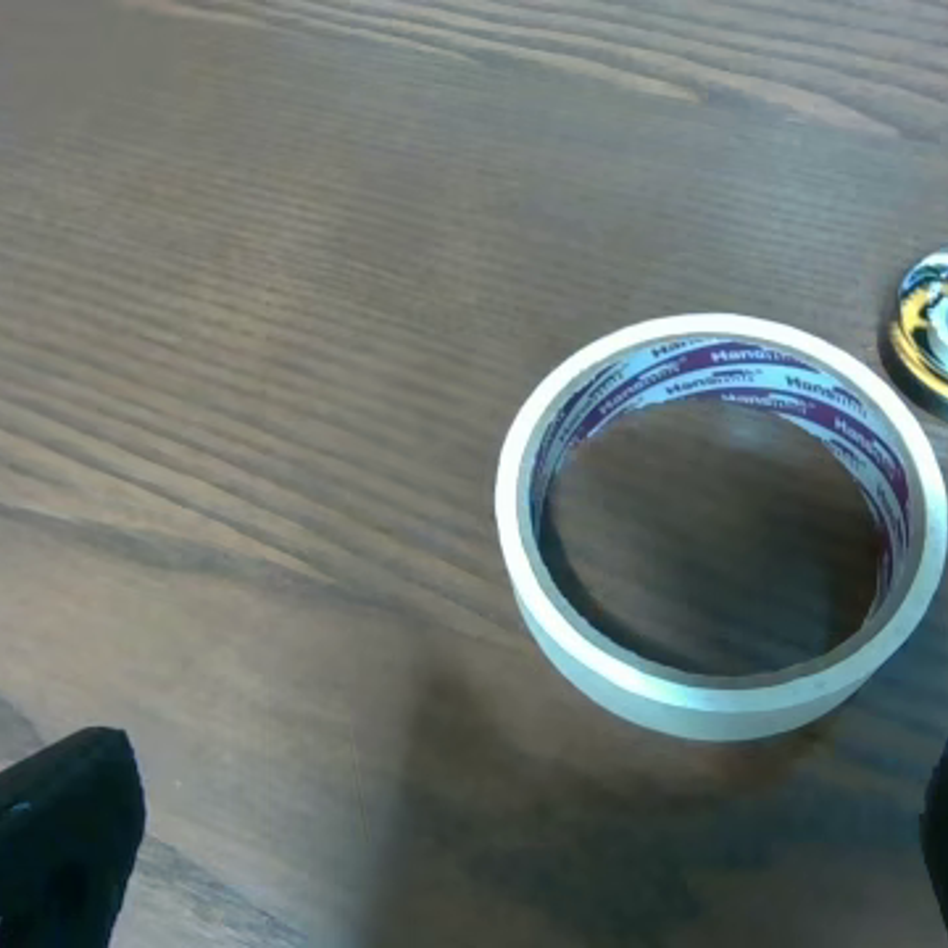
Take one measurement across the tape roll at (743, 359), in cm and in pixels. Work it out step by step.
True size ≈ 8.9 cm
Edge pixels: (562, 365), (869, 673)
Size in pixels = sqrt((869 - 562)^2 + (673 - 365)^2) = 435 px
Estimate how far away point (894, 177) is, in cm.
24.2
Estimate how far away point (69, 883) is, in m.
0.083
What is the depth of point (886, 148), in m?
0.248
